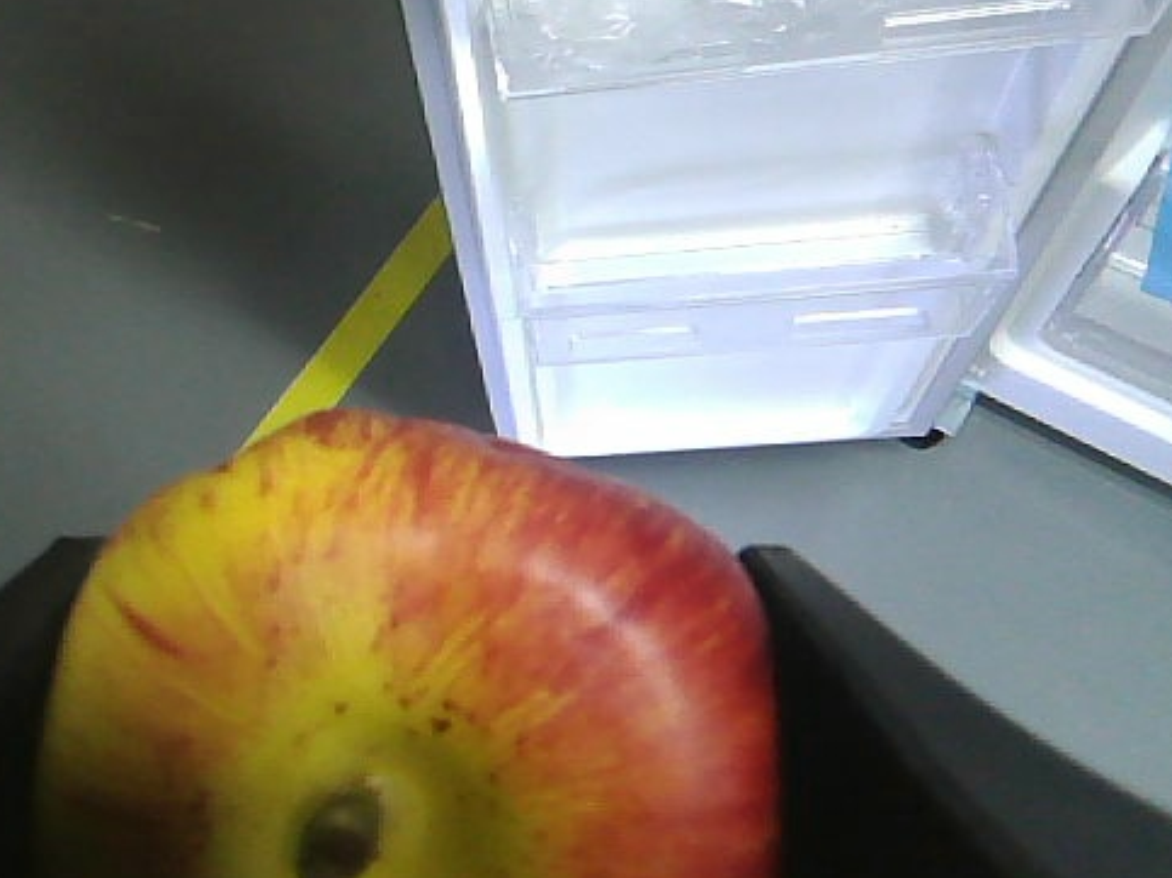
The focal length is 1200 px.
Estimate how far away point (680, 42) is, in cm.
50.4
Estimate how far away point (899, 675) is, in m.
0.09
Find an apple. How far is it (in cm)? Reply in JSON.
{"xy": [408, 685], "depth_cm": 9.5}
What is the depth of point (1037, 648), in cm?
103.6
